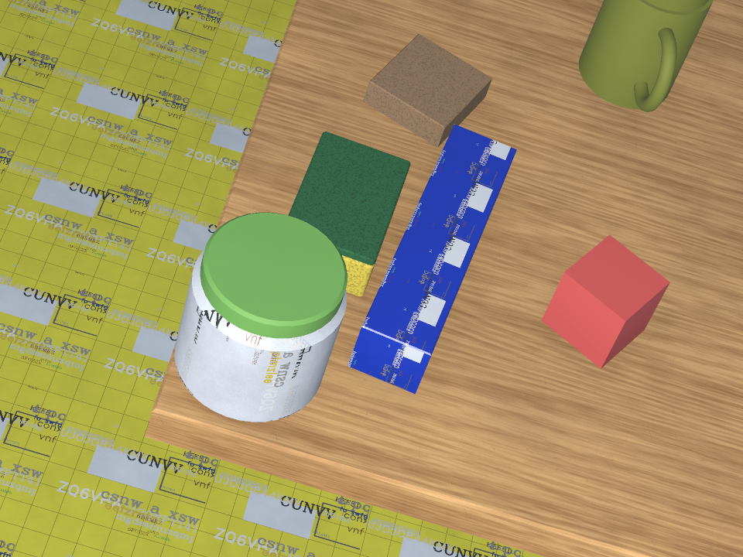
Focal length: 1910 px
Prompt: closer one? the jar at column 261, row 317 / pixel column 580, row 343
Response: the jar at column 261, row 317

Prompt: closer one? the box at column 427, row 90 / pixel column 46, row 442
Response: the box at column 427, row 90

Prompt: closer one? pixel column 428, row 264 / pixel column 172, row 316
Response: pixel column 428, row 264

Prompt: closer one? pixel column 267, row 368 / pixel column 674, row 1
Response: pixel column 267, row 368

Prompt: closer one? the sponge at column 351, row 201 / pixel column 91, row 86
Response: the sponge at column 351, row 201

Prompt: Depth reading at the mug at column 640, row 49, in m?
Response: 1.31 m

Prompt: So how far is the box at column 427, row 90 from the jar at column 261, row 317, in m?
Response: 0.31 m

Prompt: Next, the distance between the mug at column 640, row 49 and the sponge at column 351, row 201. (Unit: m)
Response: 0.26 m

